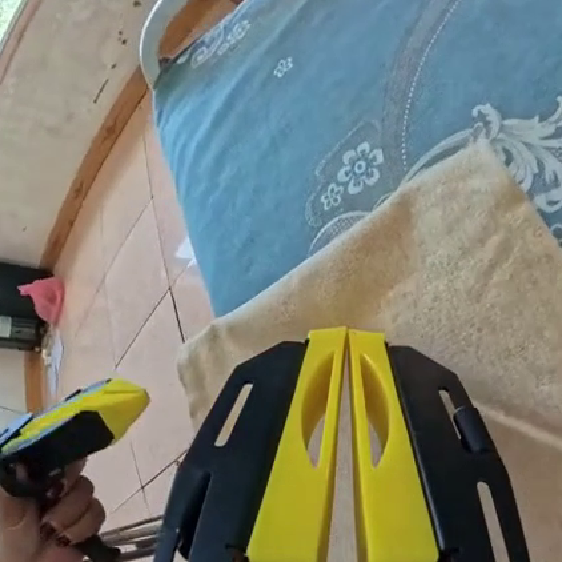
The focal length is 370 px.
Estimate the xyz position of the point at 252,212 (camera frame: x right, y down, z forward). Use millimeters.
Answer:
(-34, -80, 442)

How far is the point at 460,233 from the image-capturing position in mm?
221

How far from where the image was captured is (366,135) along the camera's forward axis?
1.161 feet

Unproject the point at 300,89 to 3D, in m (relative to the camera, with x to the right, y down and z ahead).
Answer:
(0.017, -0.232, 0.434)

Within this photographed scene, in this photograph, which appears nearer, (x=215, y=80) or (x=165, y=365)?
(x=215, y=80)

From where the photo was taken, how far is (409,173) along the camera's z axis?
31.2 cm

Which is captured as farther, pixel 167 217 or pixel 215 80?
pixel 167 217

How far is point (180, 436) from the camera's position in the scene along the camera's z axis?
69.30 inches

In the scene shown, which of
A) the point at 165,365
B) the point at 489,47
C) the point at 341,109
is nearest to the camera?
the point at 489,47

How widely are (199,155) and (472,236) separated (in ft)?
1.45

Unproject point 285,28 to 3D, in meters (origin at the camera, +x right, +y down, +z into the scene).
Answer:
(-0.006, -0.365, 0.489)

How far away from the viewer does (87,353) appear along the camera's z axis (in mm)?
2924

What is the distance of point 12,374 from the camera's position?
151.16 inches

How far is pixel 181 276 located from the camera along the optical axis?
2.00 meters

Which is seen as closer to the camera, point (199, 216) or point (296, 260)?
point (296, 260)

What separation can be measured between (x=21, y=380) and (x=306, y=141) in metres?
4.85

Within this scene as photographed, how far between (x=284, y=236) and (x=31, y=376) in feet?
15.70

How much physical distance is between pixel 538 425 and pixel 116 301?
278.9cm

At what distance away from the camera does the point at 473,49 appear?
289 millimetres

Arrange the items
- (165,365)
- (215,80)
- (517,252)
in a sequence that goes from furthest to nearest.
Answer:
(165,365)
(215,80)
(517,252)

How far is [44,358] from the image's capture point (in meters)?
3.96

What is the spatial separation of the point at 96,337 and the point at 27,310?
6.210 ft

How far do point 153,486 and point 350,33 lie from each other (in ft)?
7.34
